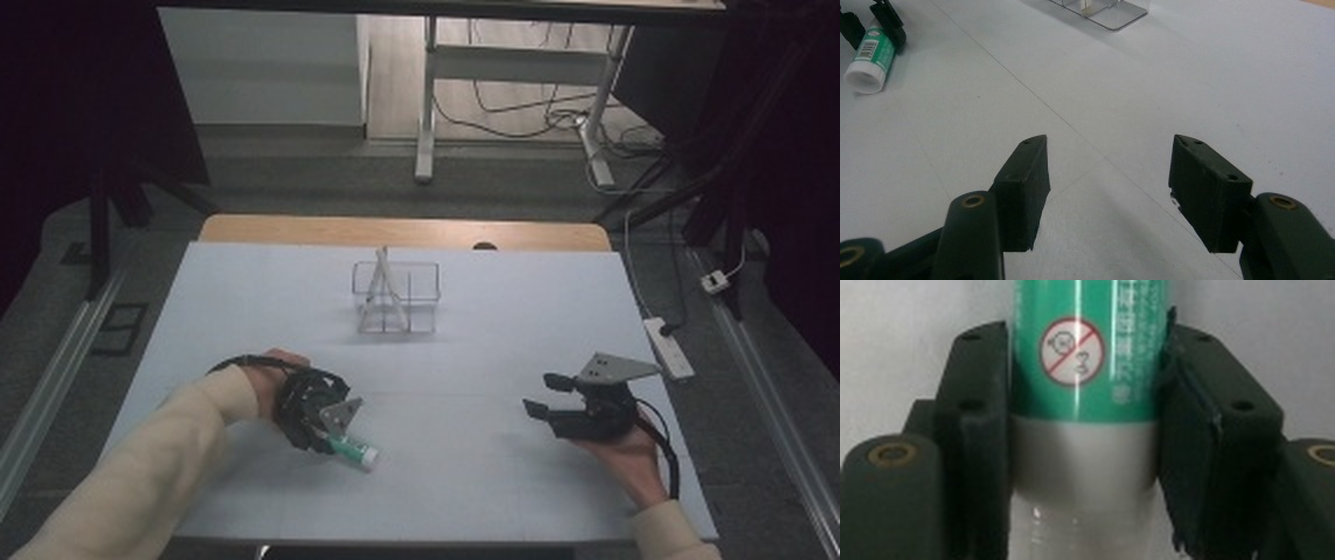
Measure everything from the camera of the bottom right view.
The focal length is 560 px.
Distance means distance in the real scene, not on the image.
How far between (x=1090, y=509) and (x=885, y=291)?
0.059 m

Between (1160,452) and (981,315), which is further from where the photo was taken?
(981,315)

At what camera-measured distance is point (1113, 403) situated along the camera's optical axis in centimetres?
7.7

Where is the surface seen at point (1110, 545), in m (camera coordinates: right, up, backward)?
(0.003, -0.018, -0.080)

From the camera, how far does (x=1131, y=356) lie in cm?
7.7

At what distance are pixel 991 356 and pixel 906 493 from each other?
2.7 centimetres

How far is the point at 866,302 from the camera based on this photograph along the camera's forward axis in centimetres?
10.3

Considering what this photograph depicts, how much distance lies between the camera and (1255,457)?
6.8 centimetres

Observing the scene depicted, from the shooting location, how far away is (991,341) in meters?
0.085

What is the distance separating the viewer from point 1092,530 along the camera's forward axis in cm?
7.8

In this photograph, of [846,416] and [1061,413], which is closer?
[1061,413]

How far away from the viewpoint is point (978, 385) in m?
0.072

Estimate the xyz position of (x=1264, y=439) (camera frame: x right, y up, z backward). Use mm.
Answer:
(20, -2, -68)

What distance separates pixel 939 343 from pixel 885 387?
0.014m

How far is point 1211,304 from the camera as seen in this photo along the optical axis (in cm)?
10.5

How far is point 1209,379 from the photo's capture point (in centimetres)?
7.4

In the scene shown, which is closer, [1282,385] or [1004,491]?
[1004,491]

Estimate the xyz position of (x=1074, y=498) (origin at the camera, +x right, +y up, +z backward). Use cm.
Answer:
(-0.2, -1.1, -7.8)

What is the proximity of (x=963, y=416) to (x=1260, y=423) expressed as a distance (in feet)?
0.113

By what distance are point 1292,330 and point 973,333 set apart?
0.059 m
